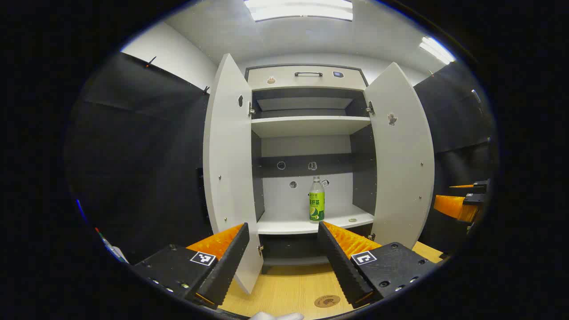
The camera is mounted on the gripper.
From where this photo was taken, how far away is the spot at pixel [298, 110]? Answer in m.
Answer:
0.696 meters
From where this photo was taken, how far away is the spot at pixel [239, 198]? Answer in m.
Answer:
0.326 meters
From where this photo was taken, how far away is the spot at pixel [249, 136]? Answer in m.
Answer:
0.436 meters
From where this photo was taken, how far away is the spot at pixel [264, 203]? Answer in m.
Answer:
0.700 meters
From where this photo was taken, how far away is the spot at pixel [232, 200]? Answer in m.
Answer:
0.284 meters
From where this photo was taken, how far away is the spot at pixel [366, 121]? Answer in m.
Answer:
0.466 meters
